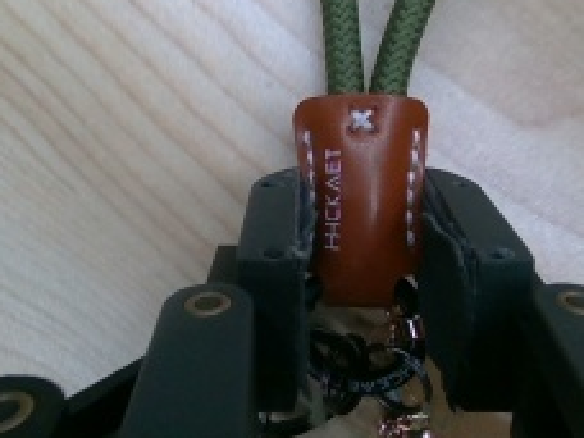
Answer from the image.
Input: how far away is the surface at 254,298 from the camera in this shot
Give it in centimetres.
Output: It's 8 cm away.
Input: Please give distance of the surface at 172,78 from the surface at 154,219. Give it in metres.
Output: Roughly 0.03 m.
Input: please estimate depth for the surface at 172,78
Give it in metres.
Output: Roughly 0.12 m from the viewpoint.
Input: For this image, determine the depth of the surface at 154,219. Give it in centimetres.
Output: Roughly 12 cm from the viewpoint.
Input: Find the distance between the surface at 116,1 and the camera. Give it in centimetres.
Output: Approximately 12 cm.
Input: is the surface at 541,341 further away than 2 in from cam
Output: Yes
